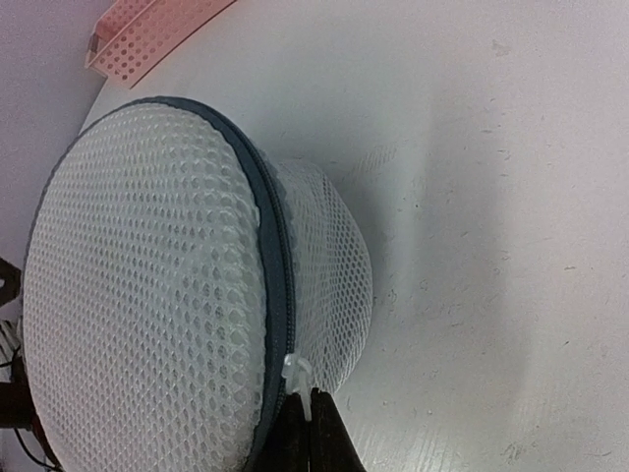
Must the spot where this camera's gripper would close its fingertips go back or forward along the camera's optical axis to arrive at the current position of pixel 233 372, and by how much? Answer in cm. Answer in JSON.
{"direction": "back", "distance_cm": 2.1}

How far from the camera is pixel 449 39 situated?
236mm

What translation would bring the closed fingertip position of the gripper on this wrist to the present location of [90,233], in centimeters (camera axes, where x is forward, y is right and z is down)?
(1.2, -8.0, -5.2)

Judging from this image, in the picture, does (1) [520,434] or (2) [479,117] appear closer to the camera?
(1) [520,434]

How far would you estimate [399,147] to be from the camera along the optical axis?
0.227 metres

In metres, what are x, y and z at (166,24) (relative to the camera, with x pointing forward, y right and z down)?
(0.379, -0.197, -0.297)

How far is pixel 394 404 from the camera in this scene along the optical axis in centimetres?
17.9

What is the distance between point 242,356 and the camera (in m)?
0.074

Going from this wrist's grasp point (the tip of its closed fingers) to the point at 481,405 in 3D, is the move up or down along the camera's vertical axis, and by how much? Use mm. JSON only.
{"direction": "down", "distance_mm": 45}

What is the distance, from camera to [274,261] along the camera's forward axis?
8.0cm

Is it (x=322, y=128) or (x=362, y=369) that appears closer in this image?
(x=362, y=369)

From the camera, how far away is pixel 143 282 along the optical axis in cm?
9.0

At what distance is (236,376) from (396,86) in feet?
0.801

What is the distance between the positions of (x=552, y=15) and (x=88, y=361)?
395mm

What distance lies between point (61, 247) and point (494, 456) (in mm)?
243

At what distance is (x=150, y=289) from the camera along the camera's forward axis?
89mm

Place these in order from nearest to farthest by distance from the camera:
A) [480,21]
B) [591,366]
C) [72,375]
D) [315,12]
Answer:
1. [72,375]
2. [591,366]
3. [480,21]
4. [315,12]

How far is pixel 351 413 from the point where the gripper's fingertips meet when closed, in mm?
113

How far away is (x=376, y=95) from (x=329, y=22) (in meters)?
0.126

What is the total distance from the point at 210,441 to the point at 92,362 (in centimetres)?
5.7

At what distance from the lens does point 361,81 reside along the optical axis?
10.19 inches

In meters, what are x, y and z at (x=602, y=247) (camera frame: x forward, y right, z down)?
(0.150, 0.179, 0.006)

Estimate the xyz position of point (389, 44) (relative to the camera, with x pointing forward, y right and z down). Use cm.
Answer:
(25.9, 7.2, -16.9)

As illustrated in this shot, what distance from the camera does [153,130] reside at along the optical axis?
0.099m

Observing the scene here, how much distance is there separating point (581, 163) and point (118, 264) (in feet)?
0.843

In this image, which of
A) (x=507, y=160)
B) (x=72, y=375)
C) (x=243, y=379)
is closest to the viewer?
(x=243, y=379)

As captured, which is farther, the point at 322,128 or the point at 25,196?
the point at 25,196
